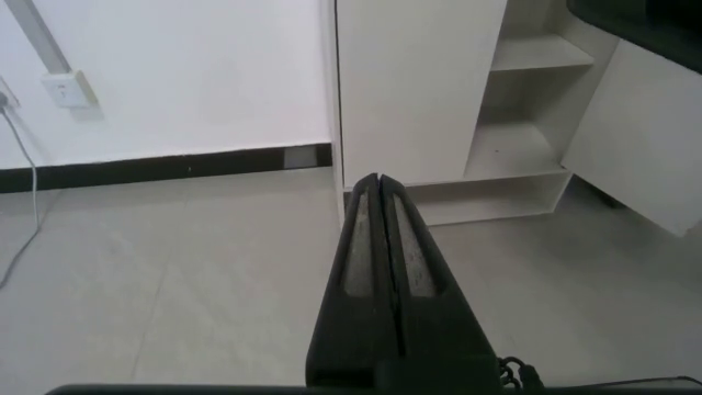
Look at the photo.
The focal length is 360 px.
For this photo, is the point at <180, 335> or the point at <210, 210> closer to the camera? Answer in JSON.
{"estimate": "point at <180, 335>"}
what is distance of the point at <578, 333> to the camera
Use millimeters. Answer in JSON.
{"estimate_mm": 688}
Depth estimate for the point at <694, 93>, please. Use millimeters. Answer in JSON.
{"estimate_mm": 596}
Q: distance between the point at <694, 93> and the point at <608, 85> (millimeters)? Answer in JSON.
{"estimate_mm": 124}
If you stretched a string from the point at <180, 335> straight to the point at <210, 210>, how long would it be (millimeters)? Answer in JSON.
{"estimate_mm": 335}
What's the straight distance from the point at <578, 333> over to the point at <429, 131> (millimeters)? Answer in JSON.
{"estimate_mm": 488}
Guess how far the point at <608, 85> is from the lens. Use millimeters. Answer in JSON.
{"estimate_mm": 666}
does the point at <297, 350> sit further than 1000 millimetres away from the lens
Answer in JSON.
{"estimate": false}
